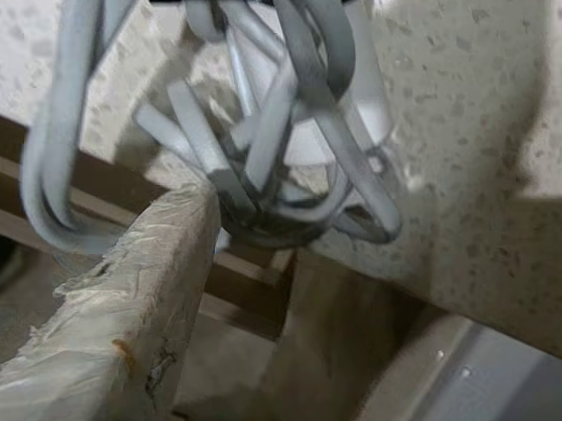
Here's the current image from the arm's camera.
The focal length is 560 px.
Input: Estimate the camera's range to the spot at 100,239.
Output: around 15.5 cm
Input: Depth to the spot at 438,229, please.
Output: around 18.5 cm
Input: Depth reading at the spot at 409,156?
Output: around 17.9 cm
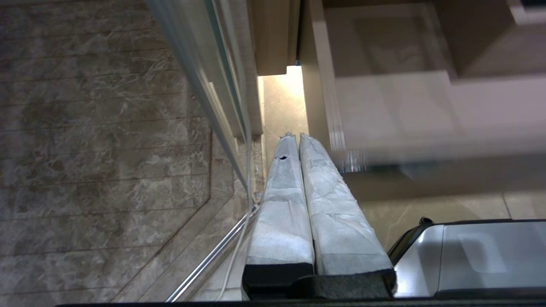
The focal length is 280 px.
Input: Estimate the camera's range to the spot at 39,150.
Output: around 21.4 cm
Input: Depth to the spot at 25,154, please.
Output: around 21.2 cm
Input: Depth reading at the spot at 137,20?
Output: around 25.2 cm
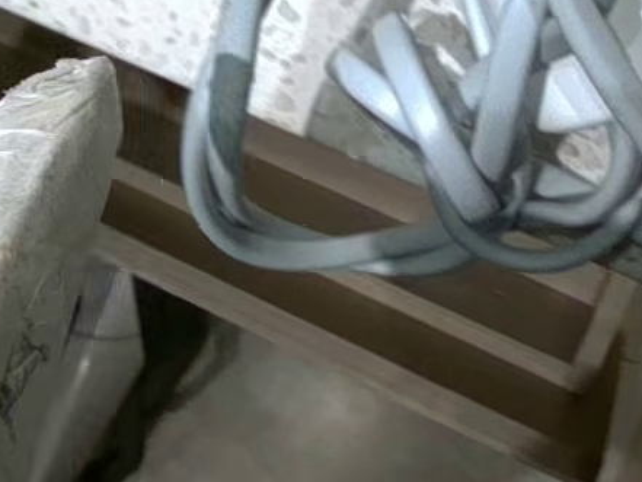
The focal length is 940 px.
Input: Estimate the camera's range to the spot at 243,357.
Output: around 128.8 cm
Input: Depth to the spot at 431,313, please.
Output: around 73.6 cm
Input: Depth reading at the spot at 101,475?
Output: around 114.3 cm
